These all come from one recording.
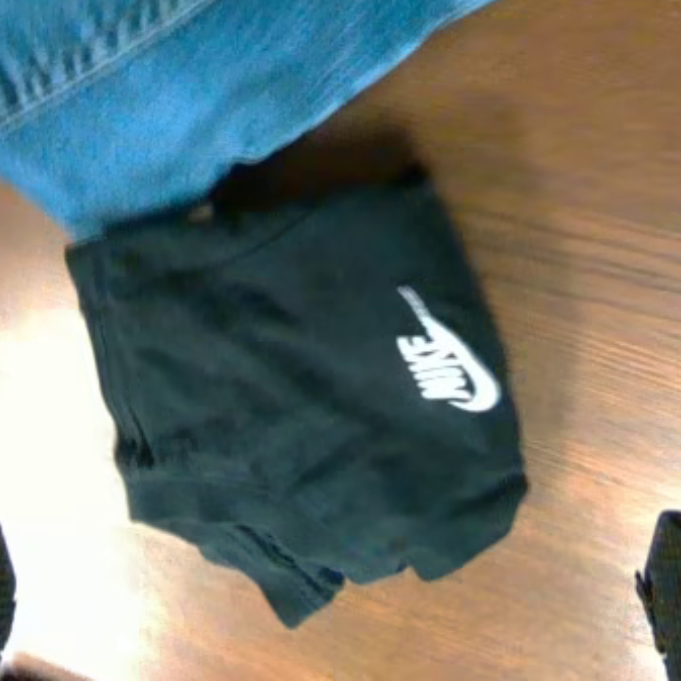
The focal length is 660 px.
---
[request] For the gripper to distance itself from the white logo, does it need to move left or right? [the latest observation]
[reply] left
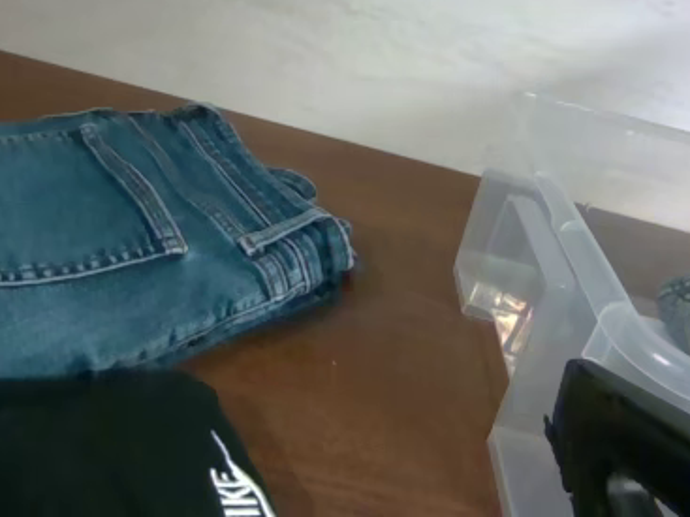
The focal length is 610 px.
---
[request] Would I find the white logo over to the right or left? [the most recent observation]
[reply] left
